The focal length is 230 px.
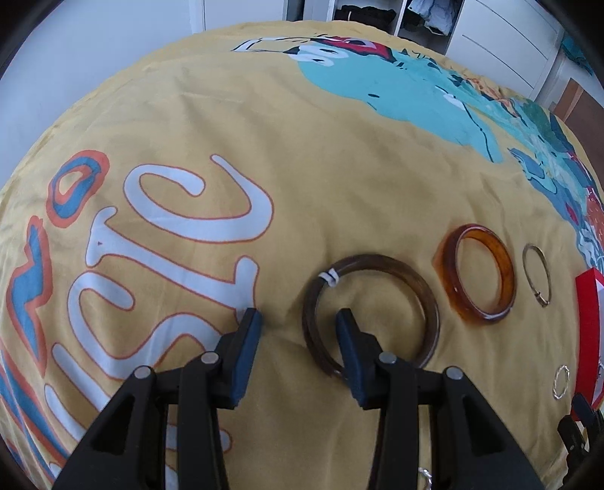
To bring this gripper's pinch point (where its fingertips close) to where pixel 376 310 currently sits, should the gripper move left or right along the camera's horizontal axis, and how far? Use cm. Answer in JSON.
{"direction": "right", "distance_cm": 4.0}

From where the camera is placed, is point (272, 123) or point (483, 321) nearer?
point (483, 321)

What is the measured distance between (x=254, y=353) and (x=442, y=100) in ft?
1.356

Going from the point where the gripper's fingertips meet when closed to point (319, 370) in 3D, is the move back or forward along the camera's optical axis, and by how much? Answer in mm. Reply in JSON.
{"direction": "back", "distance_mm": 34}

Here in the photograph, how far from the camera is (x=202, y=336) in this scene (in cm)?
9.5

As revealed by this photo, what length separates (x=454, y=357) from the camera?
0.102m

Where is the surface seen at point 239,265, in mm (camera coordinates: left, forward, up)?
(29, 112, -5)

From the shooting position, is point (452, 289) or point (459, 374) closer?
point (459, 374)

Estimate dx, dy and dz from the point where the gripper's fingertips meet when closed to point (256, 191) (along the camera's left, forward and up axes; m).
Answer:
(0.025, 0.001, 0.072)

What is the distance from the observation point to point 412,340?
0.106 m

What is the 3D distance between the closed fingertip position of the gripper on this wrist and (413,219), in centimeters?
9.4

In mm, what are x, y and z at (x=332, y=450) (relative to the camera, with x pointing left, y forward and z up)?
(-15, 76, -89)

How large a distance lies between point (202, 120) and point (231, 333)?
6.52 inches

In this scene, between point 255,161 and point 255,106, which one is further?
point 255,106

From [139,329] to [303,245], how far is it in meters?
0.095

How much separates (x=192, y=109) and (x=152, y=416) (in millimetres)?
220

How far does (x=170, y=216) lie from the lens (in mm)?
118

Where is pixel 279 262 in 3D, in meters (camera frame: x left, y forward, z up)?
(0.010, 0.116, -0.004)

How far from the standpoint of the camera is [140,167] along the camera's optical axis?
0.431 feet

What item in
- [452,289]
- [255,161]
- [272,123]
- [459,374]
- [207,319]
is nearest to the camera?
[459,374]

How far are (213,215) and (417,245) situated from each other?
0.121 m

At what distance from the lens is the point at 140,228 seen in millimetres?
112

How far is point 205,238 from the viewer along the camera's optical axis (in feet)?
0.377

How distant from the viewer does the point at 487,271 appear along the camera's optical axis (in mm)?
127

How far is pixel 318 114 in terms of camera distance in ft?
0.577

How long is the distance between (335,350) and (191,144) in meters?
0.163

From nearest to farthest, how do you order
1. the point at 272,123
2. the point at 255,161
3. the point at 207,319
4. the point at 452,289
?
1. the point at 207,319
2. the point at 452,289
3. the point at 255,161
4. the point at 272,123
